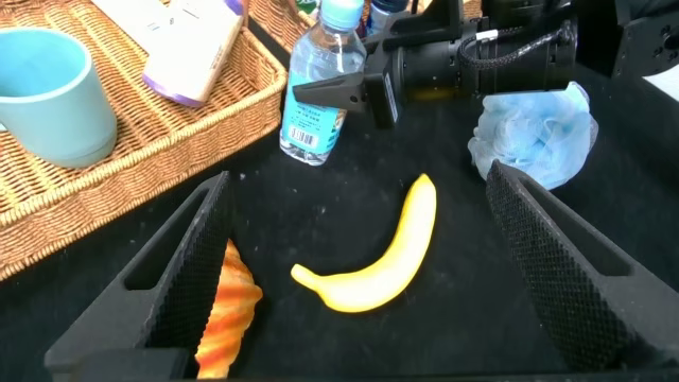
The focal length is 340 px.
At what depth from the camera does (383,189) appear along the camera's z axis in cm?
38.6

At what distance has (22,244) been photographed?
0.262m

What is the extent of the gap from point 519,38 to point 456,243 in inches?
8.34

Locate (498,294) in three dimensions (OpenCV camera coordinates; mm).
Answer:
(169, 107, 348)

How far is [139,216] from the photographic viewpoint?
31.6 cm

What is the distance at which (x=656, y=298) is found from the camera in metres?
0.071

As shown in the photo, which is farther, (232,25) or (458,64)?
(232,25)

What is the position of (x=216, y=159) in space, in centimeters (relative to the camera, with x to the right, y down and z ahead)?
(-12.0, -3.1, 35.6)

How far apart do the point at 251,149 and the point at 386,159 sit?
156 millimetres

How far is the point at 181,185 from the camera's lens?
340 millimetres

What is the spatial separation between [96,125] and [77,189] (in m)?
0.068

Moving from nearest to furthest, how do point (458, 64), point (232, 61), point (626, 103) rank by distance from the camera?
point (458, 64) < point (232, 61) < point (626, 103)

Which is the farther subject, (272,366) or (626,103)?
(626,103)

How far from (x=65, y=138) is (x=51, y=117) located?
0.027 m

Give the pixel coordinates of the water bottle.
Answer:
(309, 123)

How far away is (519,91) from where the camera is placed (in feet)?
0.815

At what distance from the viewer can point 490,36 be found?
23.5 centimetres

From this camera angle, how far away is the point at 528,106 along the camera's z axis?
359 millimetres
